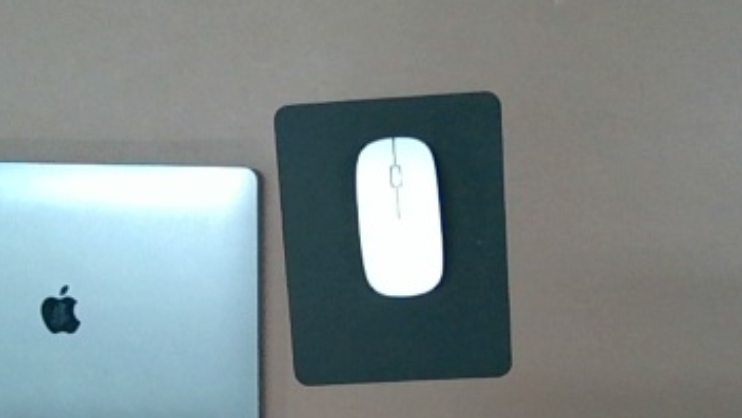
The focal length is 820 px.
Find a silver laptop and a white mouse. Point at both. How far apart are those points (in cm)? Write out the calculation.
Silver laptop: pixel (51, 300), depth ≈ 61.3 cm
White mouse: pixel (395, 169), depth ≈ 57.3 cm
Offset in the image plane ≈ 27.5 cm
Depth offset = 61.3 − 57.3 = 4.0 cm
Total distance = √(offset in the image plane² + depth offset²) = √(27.5² + 4.0²) = 27.8 cm
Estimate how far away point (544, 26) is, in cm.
57.5
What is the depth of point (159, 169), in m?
0.59
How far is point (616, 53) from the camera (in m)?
0.58
